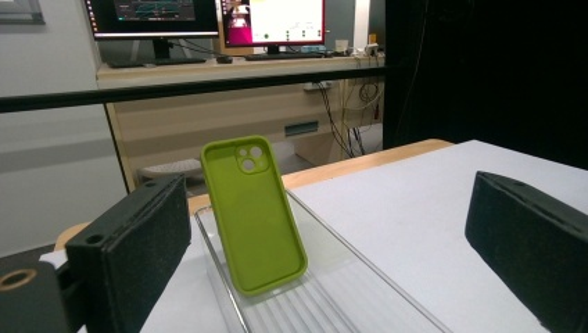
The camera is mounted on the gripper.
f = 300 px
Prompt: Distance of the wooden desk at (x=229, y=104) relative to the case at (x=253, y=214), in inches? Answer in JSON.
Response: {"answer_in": 48.2}

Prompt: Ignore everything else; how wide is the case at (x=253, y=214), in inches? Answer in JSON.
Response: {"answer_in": 3.0}

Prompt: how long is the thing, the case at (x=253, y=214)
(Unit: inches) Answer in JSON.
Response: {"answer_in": 6.1}

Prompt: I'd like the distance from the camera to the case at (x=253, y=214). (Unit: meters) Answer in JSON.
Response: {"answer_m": 0.307}

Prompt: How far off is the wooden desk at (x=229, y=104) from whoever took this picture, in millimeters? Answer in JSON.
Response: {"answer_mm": 1450}

